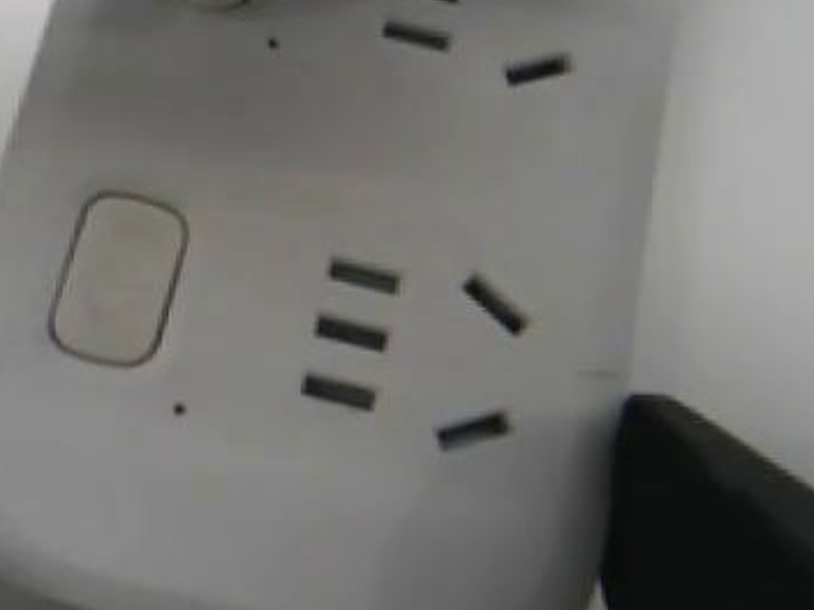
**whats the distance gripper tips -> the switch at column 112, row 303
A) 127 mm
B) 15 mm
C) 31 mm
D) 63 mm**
C

